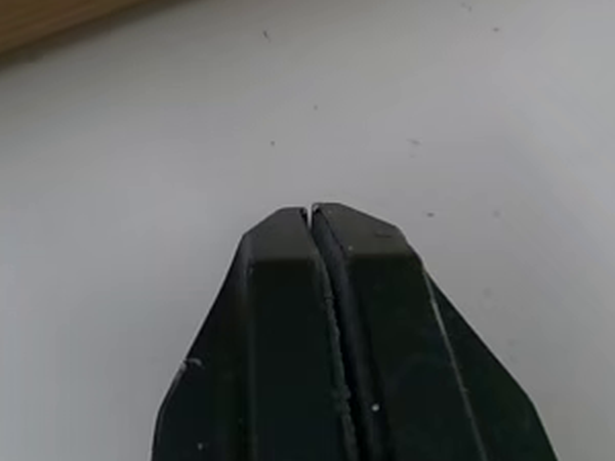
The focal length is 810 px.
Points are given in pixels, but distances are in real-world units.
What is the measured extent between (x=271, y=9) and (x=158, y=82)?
0.065 feet

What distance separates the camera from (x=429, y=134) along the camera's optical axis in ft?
0.381

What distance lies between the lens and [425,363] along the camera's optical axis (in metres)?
0.067

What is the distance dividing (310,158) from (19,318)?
44mm

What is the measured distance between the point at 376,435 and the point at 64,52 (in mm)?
71

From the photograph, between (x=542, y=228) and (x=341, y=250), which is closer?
(x=341, y=250)

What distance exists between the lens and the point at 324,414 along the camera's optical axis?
0.065 m

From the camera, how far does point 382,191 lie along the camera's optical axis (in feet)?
0.371

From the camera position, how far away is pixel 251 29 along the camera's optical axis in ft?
0.375

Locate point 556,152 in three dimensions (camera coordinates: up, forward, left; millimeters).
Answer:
(11, 118, -35)

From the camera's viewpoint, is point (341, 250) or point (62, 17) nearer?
point (341, 250)

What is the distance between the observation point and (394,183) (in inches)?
4.47

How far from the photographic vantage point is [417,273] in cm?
7.4

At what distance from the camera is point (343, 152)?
114 mm

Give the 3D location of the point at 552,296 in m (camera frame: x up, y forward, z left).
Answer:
(-0.009, 0.113, -0.033)

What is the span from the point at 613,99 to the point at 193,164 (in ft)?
0.205

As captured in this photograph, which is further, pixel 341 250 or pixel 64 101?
pixel 64 101

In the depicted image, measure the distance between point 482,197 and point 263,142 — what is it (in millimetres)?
31

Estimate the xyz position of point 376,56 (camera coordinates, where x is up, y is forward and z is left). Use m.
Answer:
(0.025, 0.117, -0.010)

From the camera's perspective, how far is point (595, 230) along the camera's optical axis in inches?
4.57
